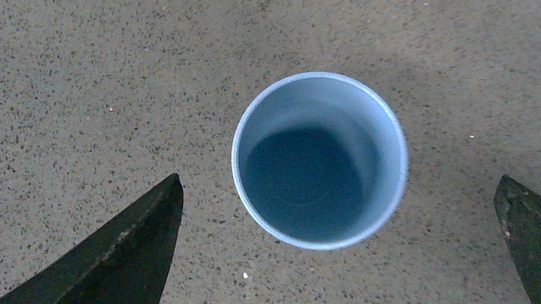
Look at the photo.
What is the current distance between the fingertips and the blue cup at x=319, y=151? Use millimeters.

167 mm

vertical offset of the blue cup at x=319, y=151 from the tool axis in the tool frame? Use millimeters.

down 91 mm

